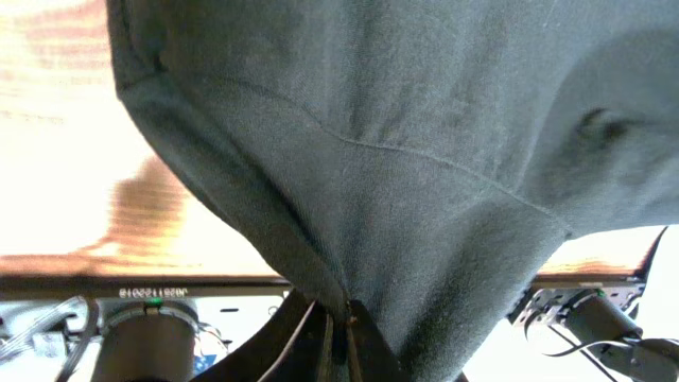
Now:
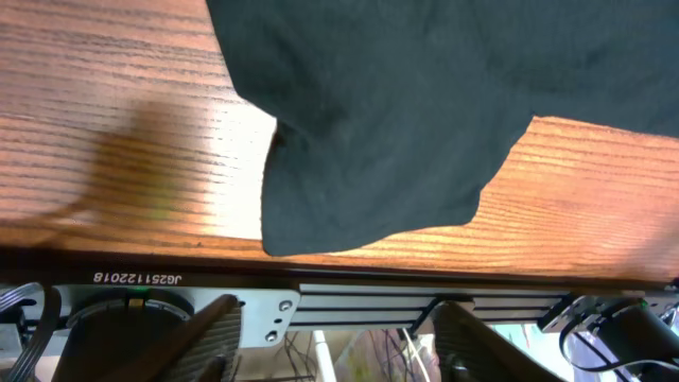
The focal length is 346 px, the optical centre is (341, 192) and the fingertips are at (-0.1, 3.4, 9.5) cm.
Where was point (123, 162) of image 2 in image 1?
[138, 203]
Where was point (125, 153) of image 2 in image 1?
[139, 195]
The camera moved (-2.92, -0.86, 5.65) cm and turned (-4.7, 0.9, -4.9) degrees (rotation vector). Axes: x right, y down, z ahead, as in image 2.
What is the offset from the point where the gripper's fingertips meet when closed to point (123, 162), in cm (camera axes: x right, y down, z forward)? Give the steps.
Match in image 1: (138, 203)
Lens distortion: small
Without the rotation = (138, 203) rotated by (4.7, -0.9, 4.9) degrees = (131, 157)
Disparity in x = 131 - 123 = 8 px, too small to triangulate
Depth by eye ≈ 17.7 cm
Right of the camera ≈ -11.3 cm
Down from the camera ≈ -1.5 cm
Offset = (right, down, depth) - fingertips = (-11.3, -1.5, 17.7) - (-0.1, 3.4, 9.5) = (-11.2, -4.9, 8.2) cm
Is that point where the fingertips would close? no
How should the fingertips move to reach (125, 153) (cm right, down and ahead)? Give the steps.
Match in image 1: (139, 195)
Lens distortion: small
Without the rotation = (139, 195) rotated by (4.7, -0.9, 4.9) degrees = (132, 149)
Disparity in x = 132 - 125 = 7 px, too small to triangulate
Depth by eye ≈ 17.4 cm
Right of the camera = (x - centre x) * depth / focal length = (125 - 341) * 17.4 / 346 = -10.9 cm
Down from the camera = (y - centre y) * depth / focal length = (153 - 192) * 17.4 / 346 = -2.0 cm
Offset = (right, down, depth) - fingertips = (-10.9, -2.0, 17.4) - (-0.1, 3.4, 9.5) = (-10.8, -5.4, 7.9) cm
Is that point where the fingertips would close? no
